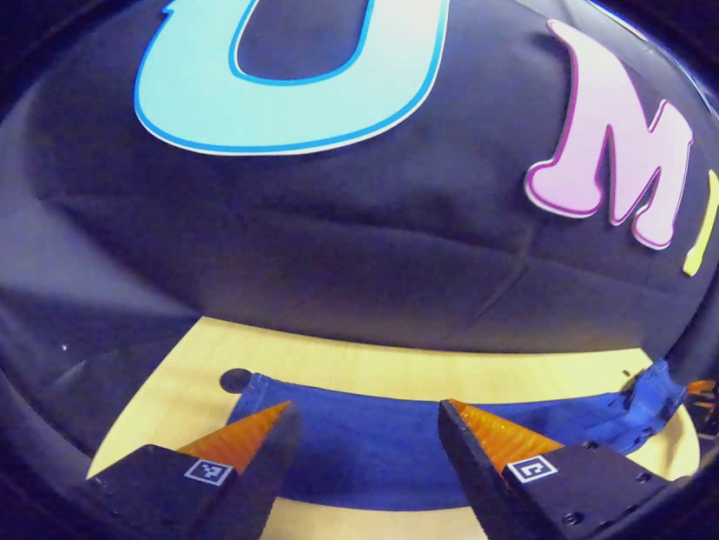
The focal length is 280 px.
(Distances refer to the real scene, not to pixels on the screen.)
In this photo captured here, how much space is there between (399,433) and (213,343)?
0.242 meters

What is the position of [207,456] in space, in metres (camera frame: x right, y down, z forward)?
(-0.058, 0.078, 0.070)

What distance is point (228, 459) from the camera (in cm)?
7.1

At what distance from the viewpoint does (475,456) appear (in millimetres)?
76

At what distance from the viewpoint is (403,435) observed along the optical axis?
0.724ft

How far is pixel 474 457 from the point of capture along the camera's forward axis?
0.246 ft

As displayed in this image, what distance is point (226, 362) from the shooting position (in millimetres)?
275

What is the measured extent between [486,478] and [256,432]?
0.096m

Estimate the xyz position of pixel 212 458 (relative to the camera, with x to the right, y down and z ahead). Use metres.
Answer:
(-0.056, 0.078, 0.069)

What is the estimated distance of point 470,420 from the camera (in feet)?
0.353

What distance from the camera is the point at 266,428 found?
0.335 ft

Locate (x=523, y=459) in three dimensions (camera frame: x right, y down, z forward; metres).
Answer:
(0.060, 0.079, 0.066)

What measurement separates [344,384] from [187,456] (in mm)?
222

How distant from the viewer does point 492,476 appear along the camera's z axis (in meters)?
0.060

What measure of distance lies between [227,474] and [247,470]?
1.3 cm

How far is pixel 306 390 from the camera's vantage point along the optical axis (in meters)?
0.259

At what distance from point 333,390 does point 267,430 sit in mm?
174
